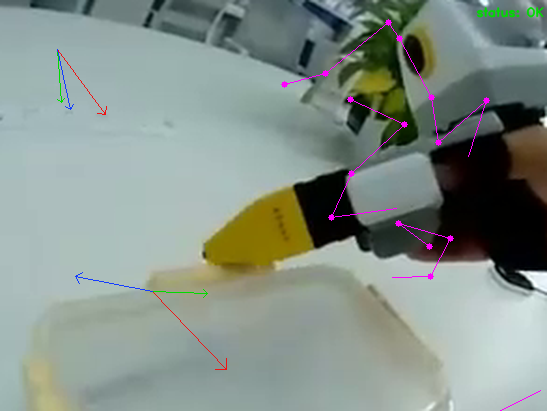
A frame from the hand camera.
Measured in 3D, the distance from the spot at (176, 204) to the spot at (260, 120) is 335 millimetres.
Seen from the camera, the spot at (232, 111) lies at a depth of 616 millimetres.
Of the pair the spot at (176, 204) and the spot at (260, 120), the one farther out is the spot at (260, 120).
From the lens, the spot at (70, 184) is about 292 millimetres away.
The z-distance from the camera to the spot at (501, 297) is 506 millimetres.
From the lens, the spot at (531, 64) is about 134 millimetres away.
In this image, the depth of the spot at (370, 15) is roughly 627 millimetres.
